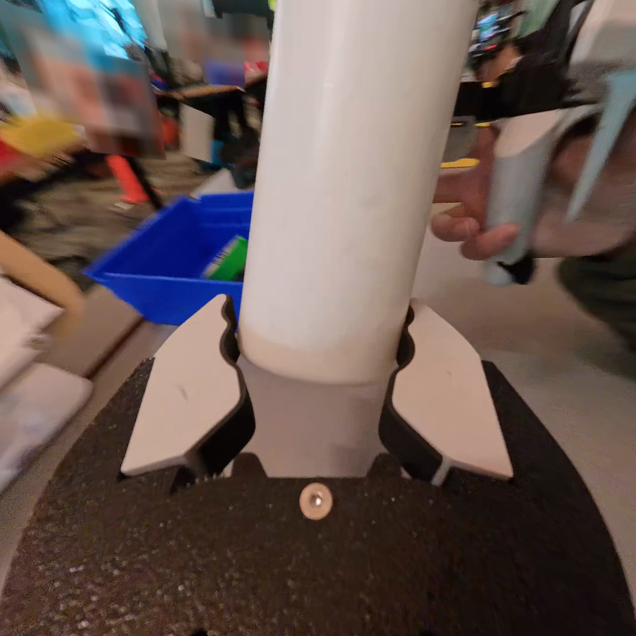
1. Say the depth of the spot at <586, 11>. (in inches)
3.1 in
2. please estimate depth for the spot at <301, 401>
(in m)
0.278 m
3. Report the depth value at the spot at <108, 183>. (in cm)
358.8 cm
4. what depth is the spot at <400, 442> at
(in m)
0.070 m
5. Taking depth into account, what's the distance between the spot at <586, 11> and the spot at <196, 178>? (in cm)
370.3 cm
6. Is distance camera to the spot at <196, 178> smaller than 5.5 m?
yes
